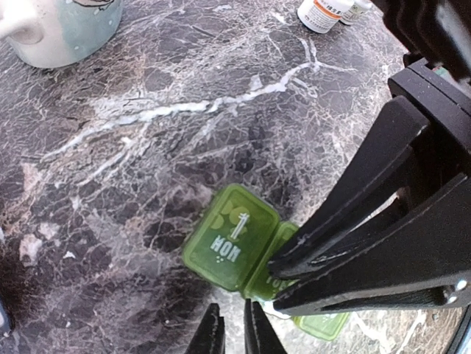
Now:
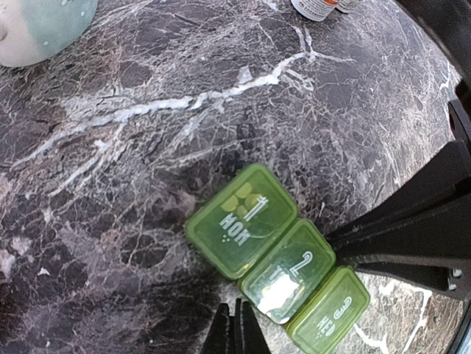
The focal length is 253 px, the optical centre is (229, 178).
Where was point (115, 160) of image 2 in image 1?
[141, 155]
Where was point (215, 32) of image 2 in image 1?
[229, 43]
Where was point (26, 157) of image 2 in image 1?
[57, 150]
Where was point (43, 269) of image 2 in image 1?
[68, 252]
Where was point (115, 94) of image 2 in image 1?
[140, 97]
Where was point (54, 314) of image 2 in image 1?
[77, 295]
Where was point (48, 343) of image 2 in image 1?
[69, 323]
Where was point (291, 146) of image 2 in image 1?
[296, 147]
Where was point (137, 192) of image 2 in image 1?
[159, 183]
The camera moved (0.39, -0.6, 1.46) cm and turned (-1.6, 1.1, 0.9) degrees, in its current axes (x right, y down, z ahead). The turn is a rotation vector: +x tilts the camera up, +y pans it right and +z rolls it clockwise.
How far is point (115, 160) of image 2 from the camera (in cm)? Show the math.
In image 1: (141, 155)
Lens distortion: too large to triangulate
Estimated depth ≈ 10.3 cm
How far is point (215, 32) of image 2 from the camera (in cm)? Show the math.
In image 1: (229, 43)
Lens distortion: too large to triangulate
Estimated depth ≈ 13.2 cm
